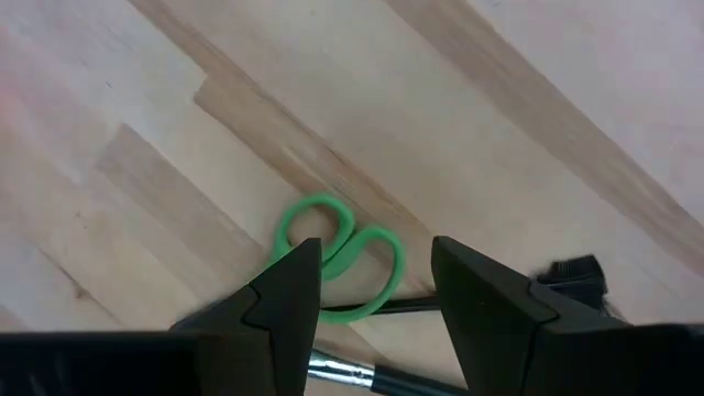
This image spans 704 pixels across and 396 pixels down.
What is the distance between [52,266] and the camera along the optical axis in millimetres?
191

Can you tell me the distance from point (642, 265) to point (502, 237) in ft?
0.181

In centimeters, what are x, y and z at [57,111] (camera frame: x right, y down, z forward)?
(-14.2, -4.1, 17.2)

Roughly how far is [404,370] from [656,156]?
136 mm

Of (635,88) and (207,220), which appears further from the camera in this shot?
(207,220)

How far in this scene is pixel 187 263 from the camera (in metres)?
0.176

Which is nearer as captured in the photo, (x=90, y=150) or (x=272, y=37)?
(x=272, y=37)

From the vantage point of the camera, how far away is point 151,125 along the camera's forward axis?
16.5cm

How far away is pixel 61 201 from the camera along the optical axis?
18.2 cm

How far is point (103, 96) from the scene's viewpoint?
0.166 m

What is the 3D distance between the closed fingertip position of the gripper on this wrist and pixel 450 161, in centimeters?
5.8

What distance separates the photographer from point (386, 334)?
166 millimetres

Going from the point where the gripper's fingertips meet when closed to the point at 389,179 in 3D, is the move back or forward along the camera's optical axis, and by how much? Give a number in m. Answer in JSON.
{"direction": "forward", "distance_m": 0.042}

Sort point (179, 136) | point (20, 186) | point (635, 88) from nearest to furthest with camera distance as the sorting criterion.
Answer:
point (635, 88)
point (179, 136)
point (20, 186)

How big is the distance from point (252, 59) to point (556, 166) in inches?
5.16

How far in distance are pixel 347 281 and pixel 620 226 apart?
114mm

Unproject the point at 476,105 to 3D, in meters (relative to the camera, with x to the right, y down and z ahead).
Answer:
(0.050, -0.036, 0.140)

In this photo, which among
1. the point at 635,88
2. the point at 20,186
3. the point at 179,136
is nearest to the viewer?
the point at 635,88

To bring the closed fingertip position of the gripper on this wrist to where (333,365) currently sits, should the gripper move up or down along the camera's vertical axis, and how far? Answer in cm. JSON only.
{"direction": "down", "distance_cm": 6.2}

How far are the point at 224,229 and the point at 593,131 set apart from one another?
0.160 meters

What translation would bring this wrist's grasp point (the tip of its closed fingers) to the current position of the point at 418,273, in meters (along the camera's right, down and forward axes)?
(0.019, 0.016, 0.048)

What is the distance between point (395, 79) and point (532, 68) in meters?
0.052

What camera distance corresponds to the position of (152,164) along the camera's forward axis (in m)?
0.169

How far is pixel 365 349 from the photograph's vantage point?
0.553ft

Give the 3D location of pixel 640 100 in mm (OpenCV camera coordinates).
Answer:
(107, -35, 130)

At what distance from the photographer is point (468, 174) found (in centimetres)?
14.6

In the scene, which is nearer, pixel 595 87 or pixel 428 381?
pixel 595 87
